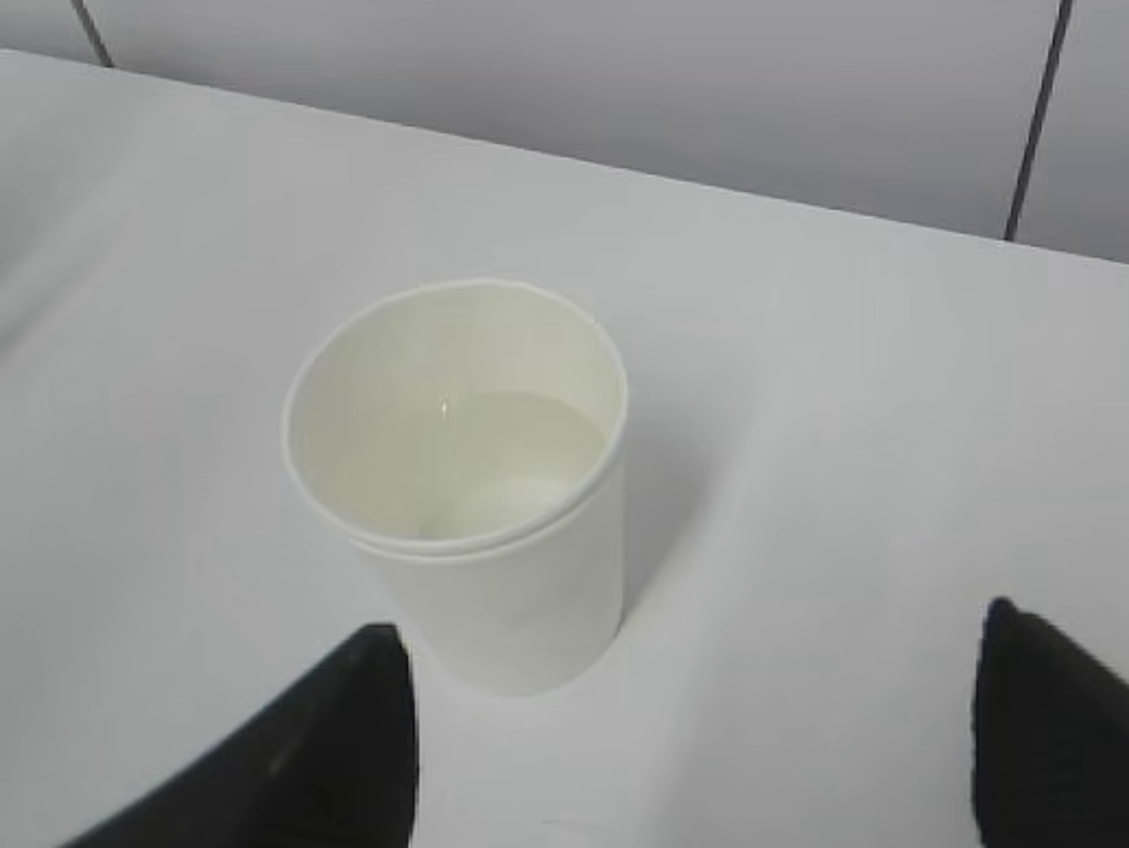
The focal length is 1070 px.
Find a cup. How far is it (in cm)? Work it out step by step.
Position in the image: (453, 431)
Opposite edges: (367, 310), (619, 612)
Apparent size = √((619 - 367)² + (612 - 310)²) = 393 px
True size ≈ 9.7 cm
Depth = focal length · true size / apparent size = 1070 · 9.7 / 393 = 26.4 cm
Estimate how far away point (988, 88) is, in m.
0.382
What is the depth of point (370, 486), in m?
0.268
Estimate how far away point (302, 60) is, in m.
0.460
